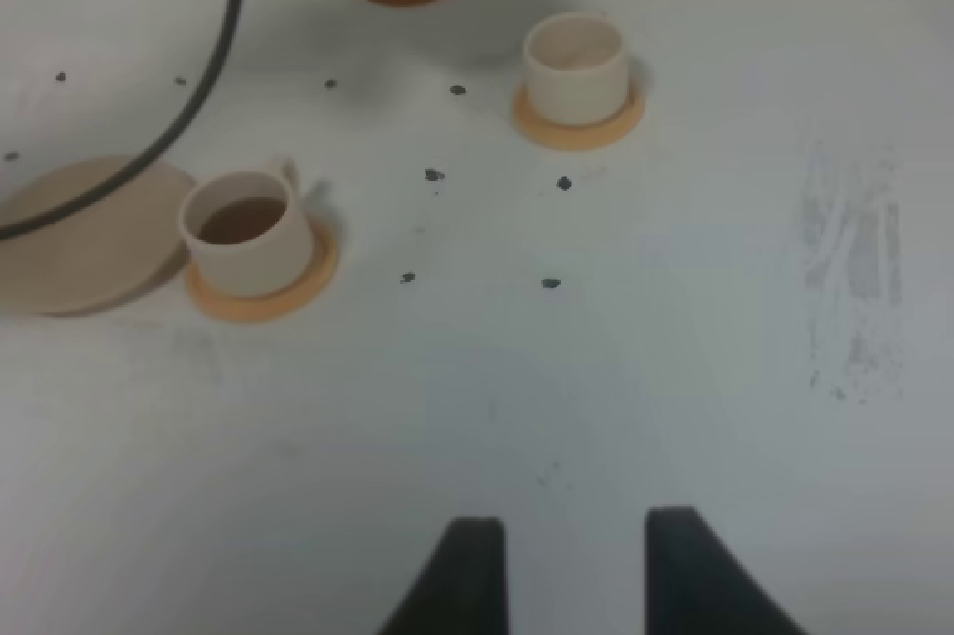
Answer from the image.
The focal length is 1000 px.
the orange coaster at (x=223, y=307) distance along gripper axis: 28.8 cm
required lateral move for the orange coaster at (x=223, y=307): Left
